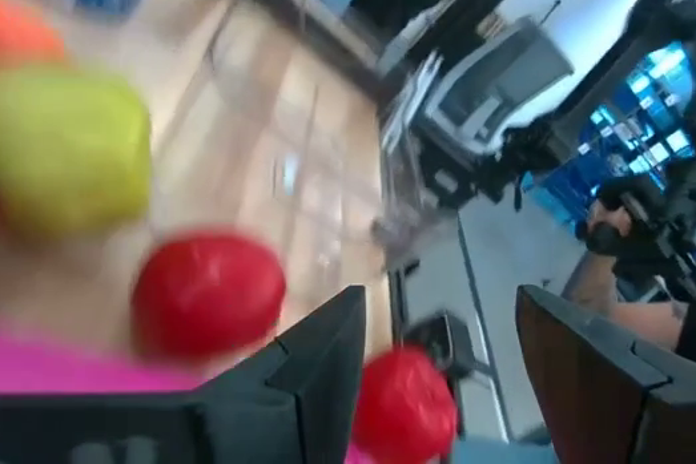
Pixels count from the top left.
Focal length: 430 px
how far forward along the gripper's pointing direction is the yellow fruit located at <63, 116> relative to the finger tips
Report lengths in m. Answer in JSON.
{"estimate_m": 0.068}
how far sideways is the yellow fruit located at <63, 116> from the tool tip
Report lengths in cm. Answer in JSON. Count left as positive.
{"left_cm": 14.0}
